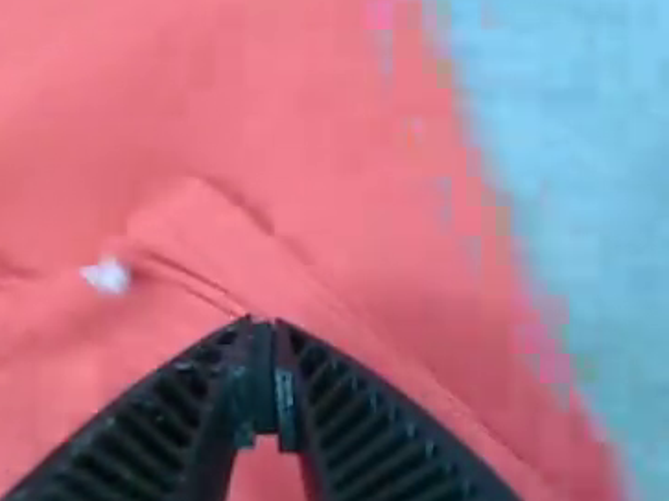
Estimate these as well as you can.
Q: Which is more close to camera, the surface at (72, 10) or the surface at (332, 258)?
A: The surface at (72, 10).
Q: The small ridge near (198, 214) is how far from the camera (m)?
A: 0.160m.
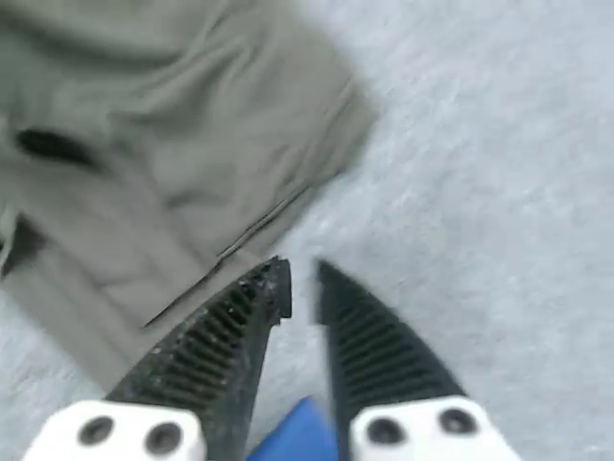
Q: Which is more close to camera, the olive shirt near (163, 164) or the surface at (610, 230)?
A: The olive shirt near (163, 164).
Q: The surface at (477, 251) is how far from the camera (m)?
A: 0.308m.
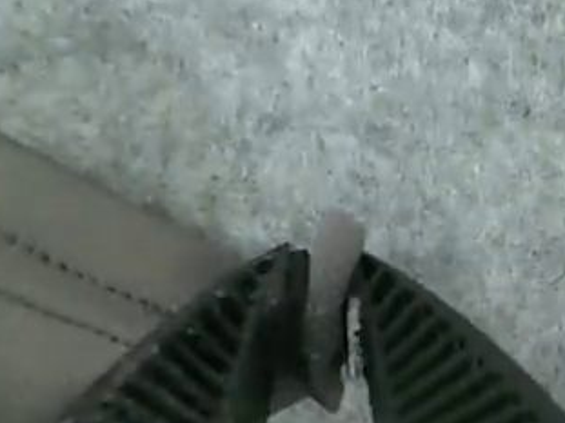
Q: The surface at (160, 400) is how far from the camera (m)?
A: 0.101m.
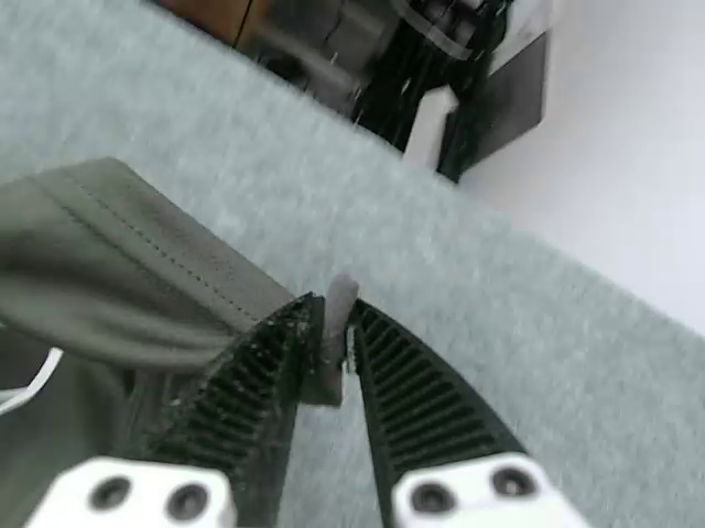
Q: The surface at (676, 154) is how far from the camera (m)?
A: 0.634m.
